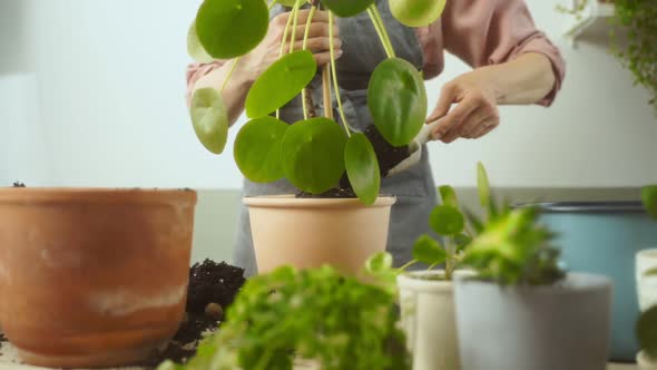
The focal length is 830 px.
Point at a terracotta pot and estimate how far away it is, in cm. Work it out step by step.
Position in the image: (316, 231)
Endpoints: (252, 232), (386, 231)
Span in the image = sqrt((386 - 252)^2 + (232 - 231)^2) = 134 px
Real span: about 15.5 cm
Depth = focal length * real span / span in the image = 830 * 15.5 / 134 = 96.0 cm
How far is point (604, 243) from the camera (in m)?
0.807
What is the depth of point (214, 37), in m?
0.916
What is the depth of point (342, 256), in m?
0.957
